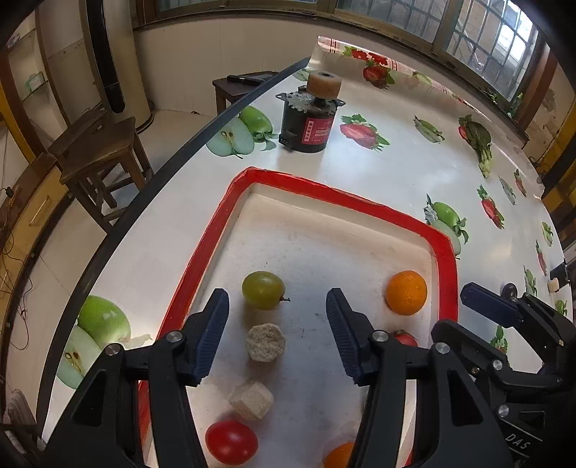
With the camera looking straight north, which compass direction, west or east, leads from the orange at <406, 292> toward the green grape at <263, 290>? West.
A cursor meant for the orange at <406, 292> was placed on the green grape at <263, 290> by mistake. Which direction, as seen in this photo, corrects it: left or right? Right.
